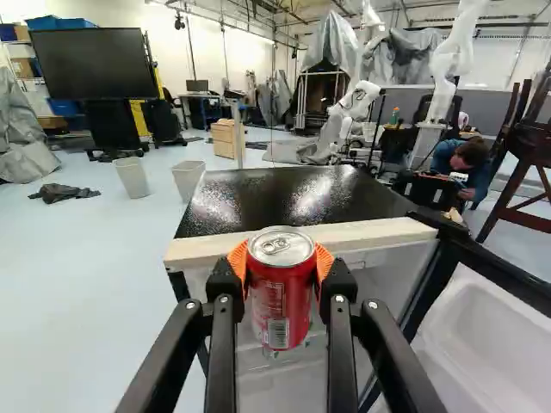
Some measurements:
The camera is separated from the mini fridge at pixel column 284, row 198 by 0.5 meters.
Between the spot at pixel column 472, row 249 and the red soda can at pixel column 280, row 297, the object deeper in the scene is the spot at pixel column 472, row 249.
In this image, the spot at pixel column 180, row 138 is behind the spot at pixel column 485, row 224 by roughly 2.9 meters.
